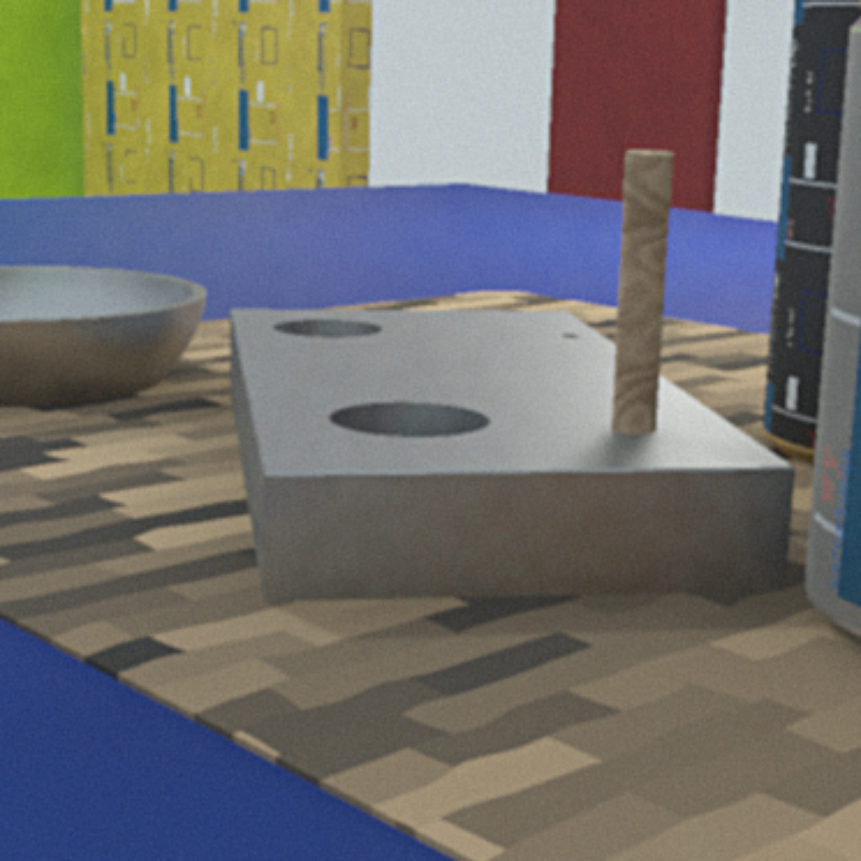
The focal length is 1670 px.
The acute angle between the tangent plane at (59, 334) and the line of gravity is 11°.
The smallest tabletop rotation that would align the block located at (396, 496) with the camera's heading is 9°.
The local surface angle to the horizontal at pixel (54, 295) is 69°.
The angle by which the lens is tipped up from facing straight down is 77°.
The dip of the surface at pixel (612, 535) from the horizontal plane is 90°.
